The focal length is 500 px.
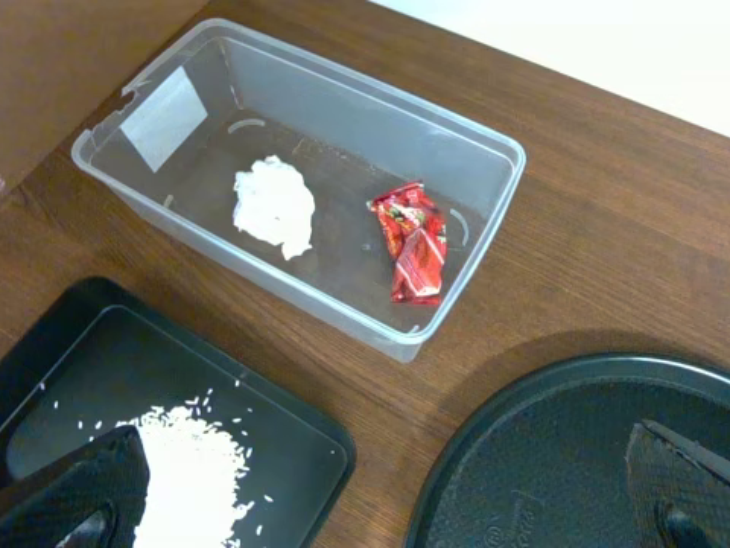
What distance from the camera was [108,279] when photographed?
1.363 feet

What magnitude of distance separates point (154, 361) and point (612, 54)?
0.52 m

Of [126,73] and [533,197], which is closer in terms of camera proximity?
[533,197]

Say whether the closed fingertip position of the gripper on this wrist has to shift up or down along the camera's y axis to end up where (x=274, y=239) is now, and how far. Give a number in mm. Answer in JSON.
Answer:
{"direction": "up", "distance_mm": 64}

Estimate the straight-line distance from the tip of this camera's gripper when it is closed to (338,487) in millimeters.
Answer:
294

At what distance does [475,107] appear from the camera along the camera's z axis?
1.716 feet

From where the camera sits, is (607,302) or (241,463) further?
(607,302)

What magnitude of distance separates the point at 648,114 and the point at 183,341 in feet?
1.68

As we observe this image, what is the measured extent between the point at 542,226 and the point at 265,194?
0.836ft

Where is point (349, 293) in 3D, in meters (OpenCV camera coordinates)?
(-0.013, 0.017, 0.430)

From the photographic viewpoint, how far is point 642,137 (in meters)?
0.49

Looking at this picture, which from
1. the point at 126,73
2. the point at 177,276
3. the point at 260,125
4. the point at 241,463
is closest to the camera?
the point at 241,463

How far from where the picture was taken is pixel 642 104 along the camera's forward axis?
51.4 centimetres

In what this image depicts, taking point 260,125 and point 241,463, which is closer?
point 241,463

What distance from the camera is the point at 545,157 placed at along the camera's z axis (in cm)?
49.0

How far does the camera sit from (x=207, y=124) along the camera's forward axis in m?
0.50

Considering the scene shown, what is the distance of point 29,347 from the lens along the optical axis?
39.3 cm

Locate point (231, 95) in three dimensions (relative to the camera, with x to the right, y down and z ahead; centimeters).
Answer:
(-13.5, -18.2, 51.1)

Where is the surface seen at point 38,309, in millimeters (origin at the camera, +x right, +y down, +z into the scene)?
(-284, 31, 442)

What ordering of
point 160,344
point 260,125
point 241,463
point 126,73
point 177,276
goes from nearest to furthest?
point 241,463, point 160,344, point 177,276, point 260,125, point 126,73

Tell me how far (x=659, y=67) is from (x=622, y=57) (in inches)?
1.45

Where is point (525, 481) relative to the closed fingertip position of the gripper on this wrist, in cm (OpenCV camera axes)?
(11.4, 12.0, 26.2)

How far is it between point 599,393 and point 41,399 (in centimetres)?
44.2

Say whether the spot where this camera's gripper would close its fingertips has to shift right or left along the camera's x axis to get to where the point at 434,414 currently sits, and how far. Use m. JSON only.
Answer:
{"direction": "right", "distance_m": 0.051}

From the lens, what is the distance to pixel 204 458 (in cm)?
37.7

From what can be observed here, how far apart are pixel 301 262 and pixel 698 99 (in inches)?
16.92

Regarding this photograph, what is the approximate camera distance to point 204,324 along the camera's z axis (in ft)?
1.41
